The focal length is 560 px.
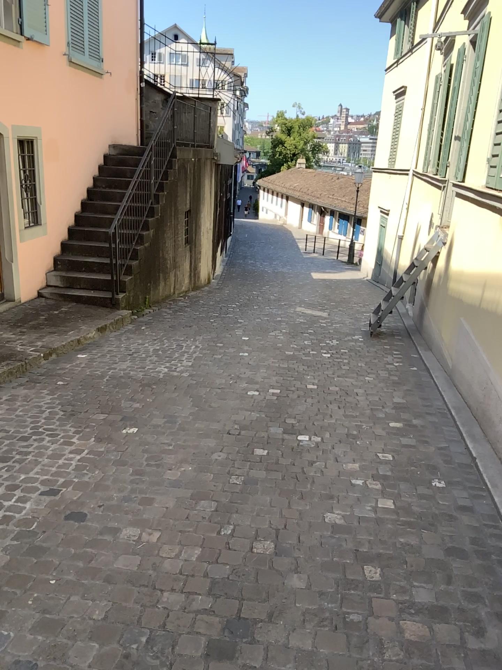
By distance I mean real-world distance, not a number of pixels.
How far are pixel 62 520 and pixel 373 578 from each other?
1420 millimetres

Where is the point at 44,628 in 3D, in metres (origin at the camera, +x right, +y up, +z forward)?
(-0.72, -1.02, 1.92)

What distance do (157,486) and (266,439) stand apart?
92 cm

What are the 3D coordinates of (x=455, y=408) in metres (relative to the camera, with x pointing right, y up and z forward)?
(1.59, -0.59, 4.37)

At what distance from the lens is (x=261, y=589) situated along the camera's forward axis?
7.09ft

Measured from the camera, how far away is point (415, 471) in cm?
326

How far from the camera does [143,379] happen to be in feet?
15.9

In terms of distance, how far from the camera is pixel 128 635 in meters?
1.89

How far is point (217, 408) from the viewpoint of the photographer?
4211 millimetres

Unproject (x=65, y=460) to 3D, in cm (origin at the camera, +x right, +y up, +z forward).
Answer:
(-108, -74, 322)

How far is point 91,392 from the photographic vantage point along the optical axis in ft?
14.6

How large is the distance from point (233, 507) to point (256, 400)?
1.70 m

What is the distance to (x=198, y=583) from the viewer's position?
2.18 metres

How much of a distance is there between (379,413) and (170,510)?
2041mm

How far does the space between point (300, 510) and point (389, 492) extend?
547 mm

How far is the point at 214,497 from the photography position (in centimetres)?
286

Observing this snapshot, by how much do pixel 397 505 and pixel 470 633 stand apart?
909 millimetres

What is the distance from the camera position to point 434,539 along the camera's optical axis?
8.35ft
